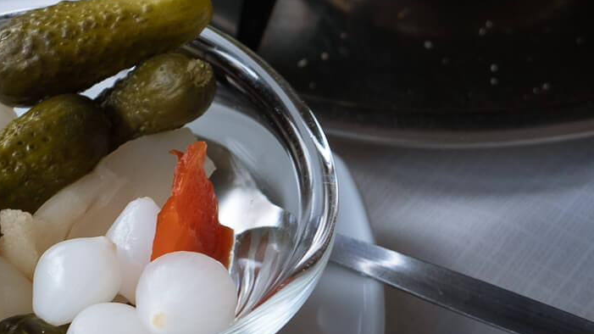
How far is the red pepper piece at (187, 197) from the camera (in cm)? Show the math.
Edge pixels: (201, 140), (185, 252)
Physical size ≈ 2.2 cm
Apparent size = √((201 − 185)² + (252 − 140)²) = 113 px
Focal length ≈ 2830 px
Distance from the camera = focal length × physical size / apparent size = 2830 × 2.2 / 113 = 55.1 cm
